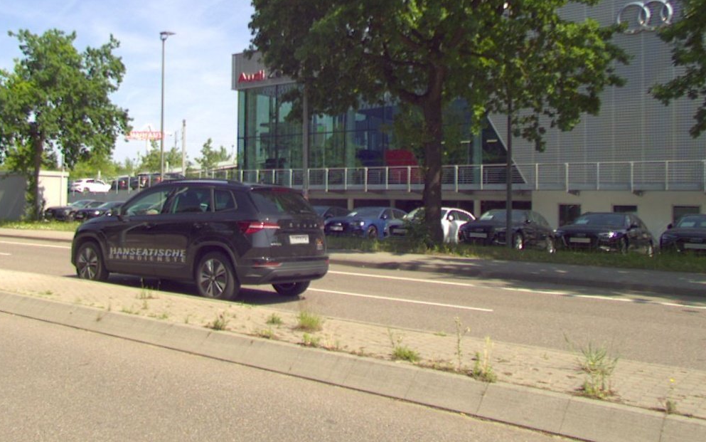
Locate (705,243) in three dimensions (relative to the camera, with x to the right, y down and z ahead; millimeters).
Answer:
(8548, 493, 19079)

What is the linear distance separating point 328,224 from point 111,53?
26242 millimetres

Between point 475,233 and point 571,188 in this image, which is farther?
point 571,188

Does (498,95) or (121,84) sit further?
(121,84)

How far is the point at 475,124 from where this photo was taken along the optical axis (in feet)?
57.8

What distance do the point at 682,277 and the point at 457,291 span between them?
5.09 metres

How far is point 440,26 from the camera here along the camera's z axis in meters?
17.0

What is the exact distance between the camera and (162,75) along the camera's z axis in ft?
95.8

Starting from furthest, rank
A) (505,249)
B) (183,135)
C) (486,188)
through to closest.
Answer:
1. (183,135)
2. (486,188)
3. (505,249)

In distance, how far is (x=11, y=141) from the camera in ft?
97.5

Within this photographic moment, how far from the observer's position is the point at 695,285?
531 inches

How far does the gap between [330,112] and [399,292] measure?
9724 mm

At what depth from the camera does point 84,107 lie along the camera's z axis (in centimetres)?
2961

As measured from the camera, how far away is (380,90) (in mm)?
20501

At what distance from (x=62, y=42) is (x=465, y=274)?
2318 cm

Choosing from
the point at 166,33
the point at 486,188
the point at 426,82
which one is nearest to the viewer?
the point at 426,82

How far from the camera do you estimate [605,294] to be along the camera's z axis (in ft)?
41.2

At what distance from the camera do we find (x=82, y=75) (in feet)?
108

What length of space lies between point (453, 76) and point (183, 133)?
53970mm

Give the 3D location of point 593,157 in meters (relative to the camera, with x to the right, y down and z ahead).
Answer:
(11.33, -3.03, 36.08)

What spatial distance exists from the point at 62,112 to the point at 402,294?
23.0 m

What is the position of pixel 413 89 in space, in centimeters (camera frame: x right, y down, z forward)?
(172, -376, 2105)

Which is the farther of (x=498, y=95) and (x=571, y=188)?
(x=571, y=188)
